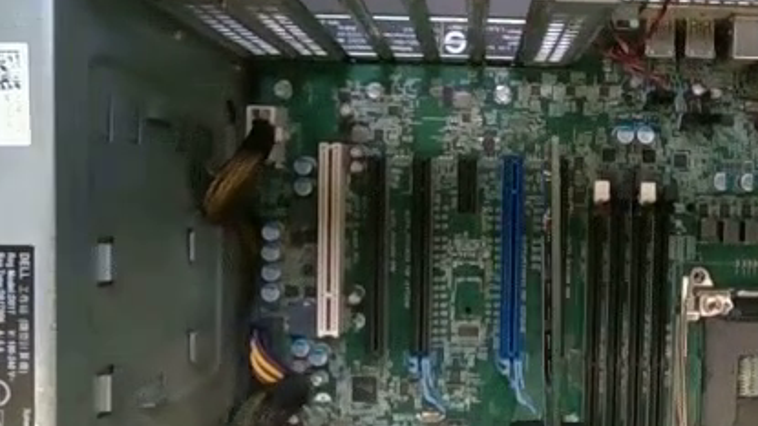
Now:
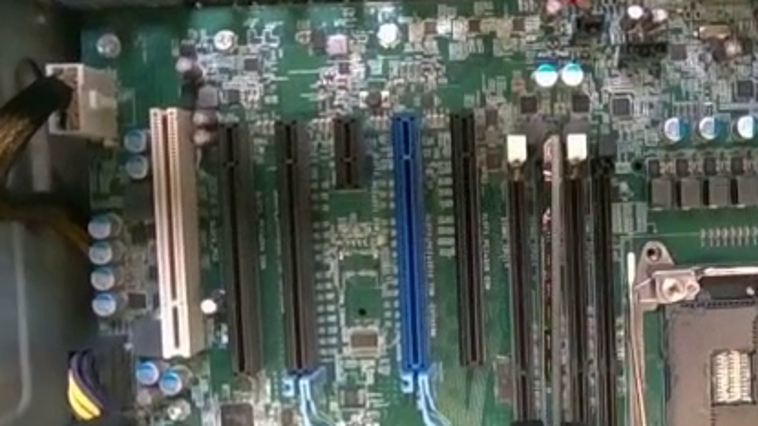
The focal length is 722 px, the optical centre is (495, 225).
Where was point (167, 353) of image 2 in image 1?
[320, 333]
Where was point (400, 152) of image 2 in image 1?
[510, 187]
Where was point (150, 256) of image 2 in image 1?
[305, 257]
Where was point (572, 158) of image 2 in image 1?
[643, 200]
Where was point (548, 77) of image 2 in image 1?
[627, 136]
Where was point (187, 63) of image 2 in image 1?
[347, 107]
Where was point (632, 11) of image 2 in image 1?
[695, 89]
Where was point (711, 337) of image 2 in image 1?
[739, 344]
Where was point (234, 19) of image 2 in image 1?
[382, 74]
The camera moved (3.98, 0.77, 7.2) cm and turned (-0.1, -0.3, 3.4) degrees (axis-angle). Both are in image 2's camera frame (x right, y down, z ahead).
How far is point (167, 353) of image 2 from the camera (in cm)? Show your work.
Same point in image 1: (320, 333)
Lens distortion: small
Without the rotation = (320, 333) rotated by (0.1, 0.3, -3.4) degrees = (331, 342)
Shift in x = 331 - 167 = 164 px
Pixels from centre = 331 - 495 = -164 px
Depth = (focal length × move right - pixels from centre × move ahead) / shift = (722 × 3.98 - (-164) × 7.2) / 164 = (2873.56 - (-1180.8)) / 164 = 4054.36 / 164 = 24.7 cm
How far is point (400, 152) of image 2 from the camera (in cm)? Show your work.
Same point in image 1: (510, 187)
Lens distortion: small
Without the rotation = (510, 187) rotated by (0.1, 0.3, -3.4) degrees = (511, 185)
Shift in x = 511 - 400 = 111 px
Pixels from centre = 511 - 495 = 16 px
Depth = (focal length × move right - pixels from centre × move ahead) / shift = (722 × 3.98 - 16 × 7.2) / 111 = (2873.56 - 115.2) / 111 = 2758.36 / 111 = 24.9 cm
